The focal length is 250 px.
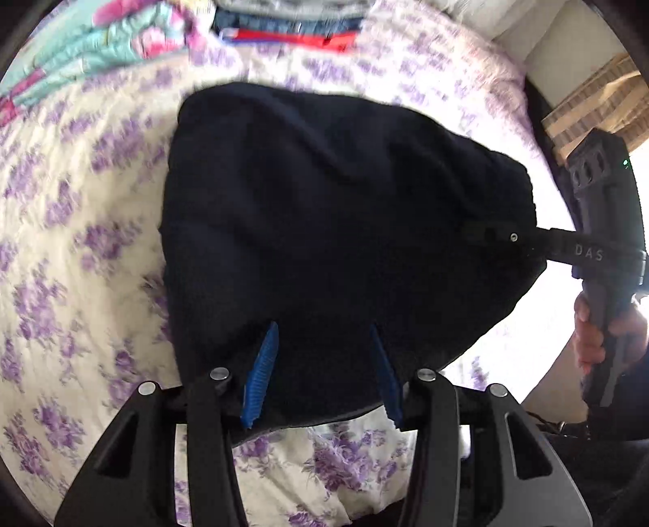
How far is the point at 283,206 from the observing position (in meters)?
0.140

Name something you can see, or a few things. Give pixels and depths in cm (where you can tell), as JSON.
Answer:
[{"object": "floral bedspread", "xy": [81, 251]}, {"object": "folded dark navy pants", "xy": [333, 227], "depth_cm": 14.3}]

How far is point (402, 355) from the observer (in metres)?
0.087

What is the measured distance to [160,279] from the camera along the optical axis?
139 millimetres

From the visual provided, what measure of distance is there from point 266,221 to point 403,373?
10.5 centimetres

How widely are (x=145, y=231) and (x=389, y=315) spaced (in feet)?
0.561

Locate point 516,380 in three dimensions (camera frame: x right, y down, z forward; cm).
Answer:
(26.2, 15.5, 23.3)

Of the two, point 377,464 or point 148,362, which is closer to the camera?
point 148,362

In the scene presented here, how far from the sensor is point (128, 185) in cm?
14.4

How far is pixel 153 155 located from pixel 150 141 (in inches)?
0.68

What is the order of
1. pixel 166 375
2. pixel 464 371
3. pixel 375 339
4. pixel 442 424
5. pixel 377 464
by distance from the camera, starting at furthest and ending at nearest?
pixel 464 371 → pixel 377 464 → pixel 166 375 → pixel 375 339 → pixel 442 424

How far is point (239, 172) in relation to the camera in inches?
5.45

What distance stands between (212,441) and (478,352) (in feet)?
0.869

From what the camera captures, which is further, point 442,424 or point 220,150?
point 220,150

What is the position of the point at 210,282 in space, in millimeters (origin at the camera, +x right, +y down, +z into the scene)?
(-59, 9, 121)

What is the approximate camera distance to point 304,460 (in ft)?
0.440

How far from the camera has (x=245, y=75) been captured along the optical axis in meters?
0.217

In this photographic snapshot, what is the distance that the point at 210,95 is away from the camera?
14.7 centimetres
